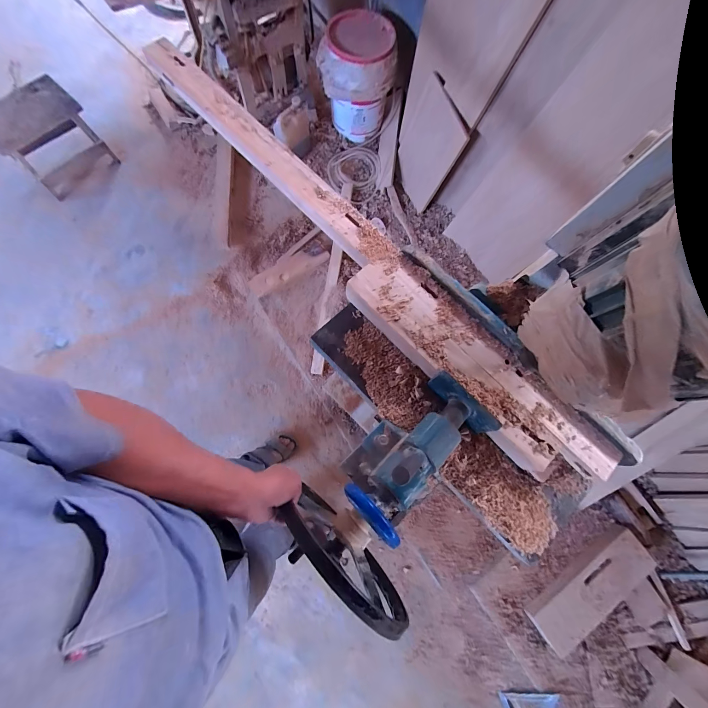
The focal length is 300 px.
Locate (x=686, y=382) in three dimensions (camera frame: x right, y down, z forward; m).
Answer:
(0.249, 0.022, 0.226)

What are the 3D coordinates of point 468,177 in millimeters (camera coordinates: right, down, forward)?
(511, -791, 1344)

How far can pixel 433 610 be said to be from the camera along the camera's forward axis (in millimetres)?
1198

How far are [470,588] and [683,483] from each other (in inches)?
35.56

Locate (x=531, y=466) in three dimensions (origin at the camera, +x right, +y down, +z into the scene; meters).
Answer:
(0.283, 0.180, 0.481)

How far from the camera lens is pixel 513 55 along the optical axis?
100.6 cm

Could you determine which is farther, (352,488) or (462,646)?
(462,646)

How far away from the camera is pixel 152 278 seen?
4.705ft

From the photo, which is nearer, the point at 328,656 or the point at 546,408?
the point at 546,408

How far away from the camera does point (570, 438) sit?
0.475m

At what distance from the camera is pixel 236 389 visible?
4.521 ft

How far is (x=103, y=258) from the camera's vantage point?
1.466 meters

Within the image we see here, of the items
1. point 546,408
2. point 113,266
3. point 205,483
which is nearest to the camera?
point 205,483

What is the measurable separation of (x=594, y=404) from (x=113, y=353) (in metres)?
1.703

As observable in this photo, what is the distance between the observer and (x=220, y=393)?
1374 millimetres

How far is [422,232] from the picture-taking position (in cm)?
150.6

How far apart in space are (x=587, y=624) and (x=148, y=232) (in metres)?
2.440

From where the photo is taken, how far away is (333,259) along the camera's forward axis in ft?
5.010

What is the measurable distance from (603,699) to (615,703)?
38mm

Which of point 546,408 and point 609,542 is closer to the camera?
point 546,408

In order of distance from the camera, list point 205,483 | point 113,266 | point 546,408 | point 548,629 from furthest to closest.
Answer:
1. point 113,266
2. point 548,629
3. point 546,408
4. point 205,483

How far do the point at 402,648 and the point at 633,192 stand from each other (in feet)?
5.245

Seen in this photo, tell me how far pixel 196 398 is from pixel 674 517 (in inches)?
80.16
